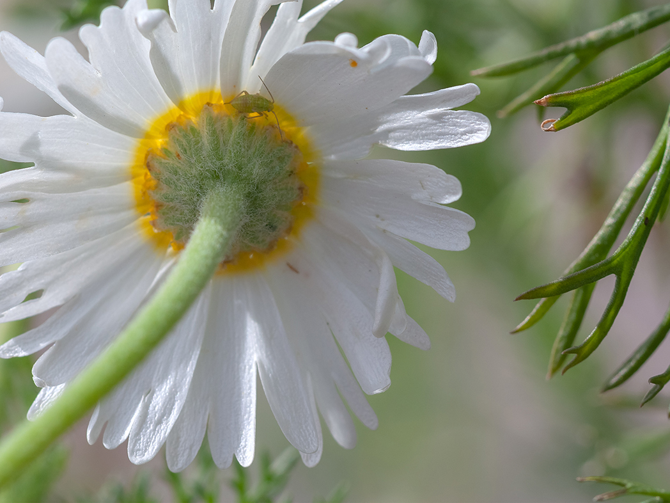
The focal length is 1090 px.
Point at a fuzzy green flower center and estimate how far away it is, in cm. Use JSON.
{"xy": [225, 165], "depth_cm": 9.2}
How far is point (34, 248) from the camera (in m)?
0.09
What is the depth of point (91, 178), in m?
0.09
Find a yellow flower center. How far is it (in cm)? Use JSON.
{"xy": [254, 127], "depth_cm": 9.2}
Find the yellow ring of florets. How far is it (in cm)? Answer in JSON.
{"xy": [191, 116], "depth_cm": 9.4}
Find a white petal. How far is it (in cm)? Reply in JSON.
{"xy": [314, 342], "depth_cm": 9.4}
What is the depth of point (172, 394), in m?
0.09
